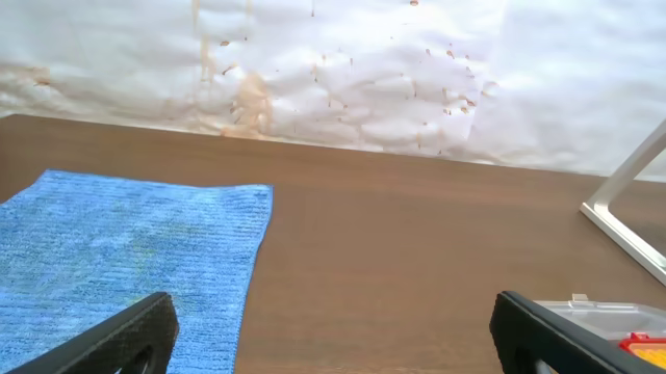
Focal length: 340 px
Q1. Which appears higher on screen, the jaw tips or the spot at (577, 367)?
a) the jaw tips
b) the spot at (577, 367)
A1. a

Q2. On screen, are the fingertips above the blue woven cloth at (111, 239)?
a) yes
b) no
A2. b

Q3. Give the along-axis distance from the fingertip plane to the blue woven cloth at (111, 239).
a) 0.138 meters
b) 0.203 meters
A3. b

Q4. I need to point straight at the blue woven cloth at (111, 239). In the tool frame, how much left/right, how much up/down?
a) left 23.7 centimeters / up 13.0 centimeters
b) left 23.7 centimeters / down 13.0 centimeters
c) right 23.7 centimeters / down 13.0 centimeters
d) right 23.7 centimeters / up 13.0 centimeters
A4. b

